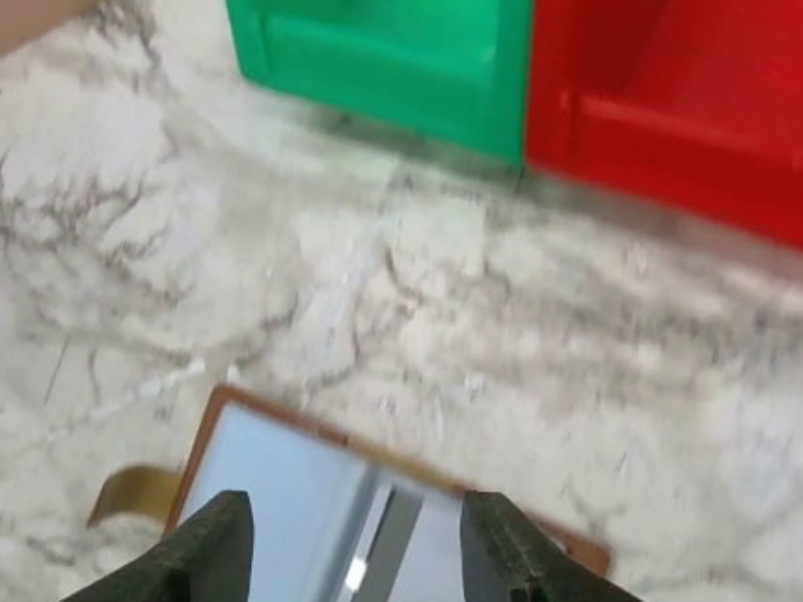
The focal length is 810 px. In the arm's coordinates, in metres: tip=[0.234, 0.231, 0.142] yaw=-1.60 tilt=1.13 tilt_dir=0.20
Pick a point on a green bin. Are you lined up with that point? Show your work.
Green bin: pixel (440, 10)
Going straight down, the gripper lands at: (539, 534)
Error right in the image: about -0.027 m
Error up in the image: about 0.196 m
Image right, in the arm's axes = (cos(yaw), sin(yaw)) = (cos(-1.60), sin(-1.60)) = (-0.029, -1.000)
Image up, in the arm's axes = (-sin(yaw), cos(yaw)) = (1.000, -0.029)
Move = error right * image right + error up * image up = -0.027 * (-0.029, -1.000) + 0.196 * (1.000, -0.029) = (0.197, 0.021) m
New position = tip + move = (0.234, 0.231) + (0.197, 0.021) = (0.431, 0.252) m
Length of the move = sqrt(0.197^2 + 0.021^2) = 0.198 m
Lined up (within 0.02 m)? 0.198 >= 0.02, so no
